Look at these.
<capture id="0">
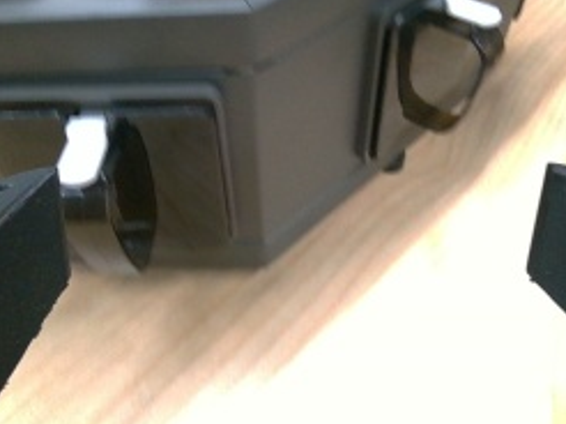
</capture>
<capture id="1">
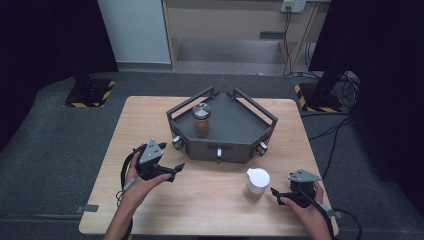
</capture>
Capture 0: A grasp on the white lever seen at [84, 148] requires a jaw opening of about 1.0 cm.
